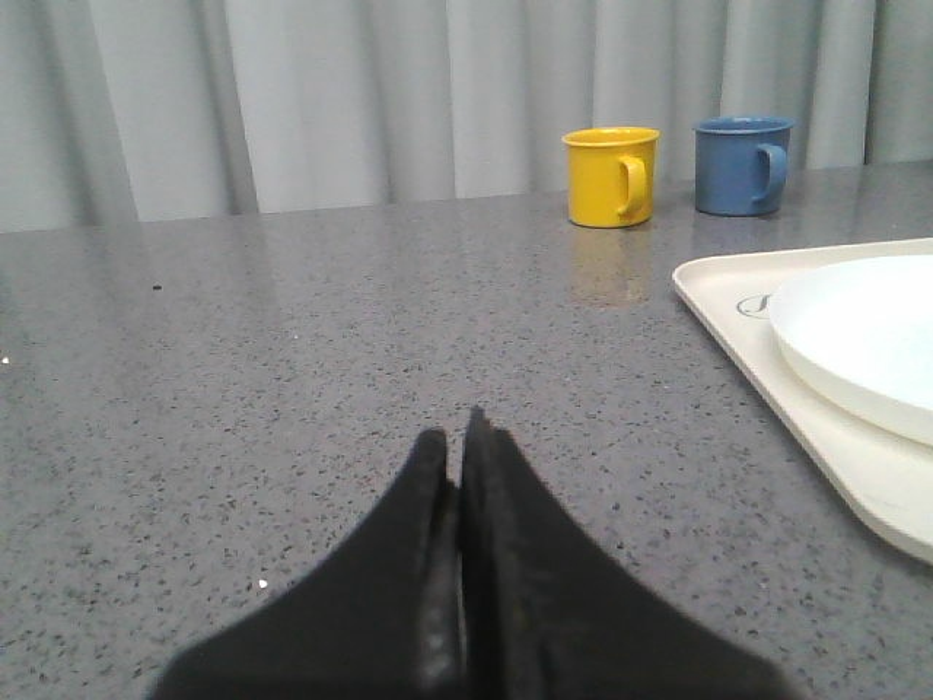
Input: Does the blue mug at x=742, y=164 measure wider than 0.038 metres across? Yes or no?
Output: yes
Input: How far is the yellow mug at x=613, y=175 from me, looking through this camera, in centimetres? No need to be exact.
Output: I'd say 54 centimetres.
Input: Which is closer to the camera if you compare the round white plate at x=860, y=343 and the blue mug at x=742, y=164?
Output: I'd say the round white plate.
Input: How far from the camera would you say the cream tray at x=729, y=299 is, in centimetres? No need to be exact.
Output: 41 centimetres from the camera.
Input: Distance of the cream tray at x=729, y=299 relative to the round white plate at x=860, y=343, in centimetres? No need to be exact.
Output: Around 8 centimetres.
